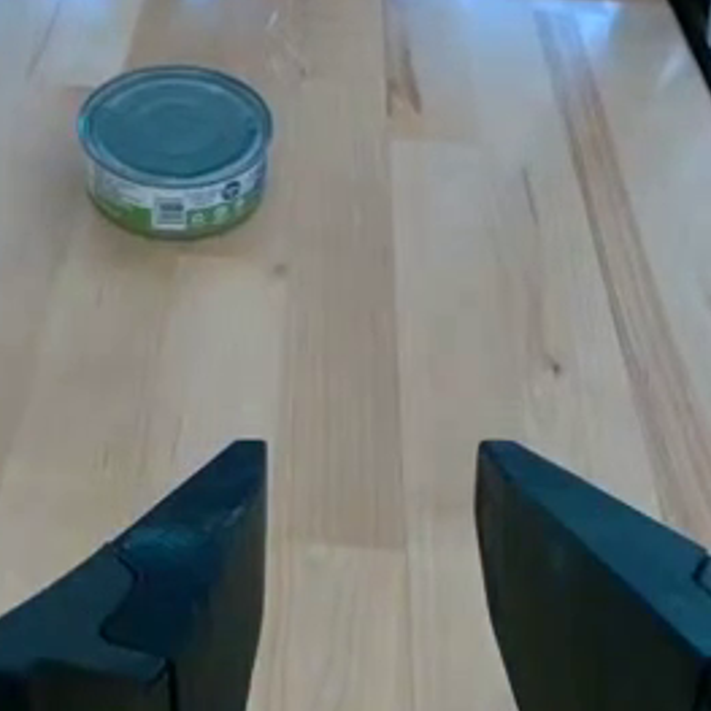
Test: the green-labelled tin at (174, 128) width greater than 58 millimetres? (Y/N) Y
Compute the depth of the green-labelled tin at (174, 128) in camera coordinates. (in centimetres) Around 37.9 centimetres
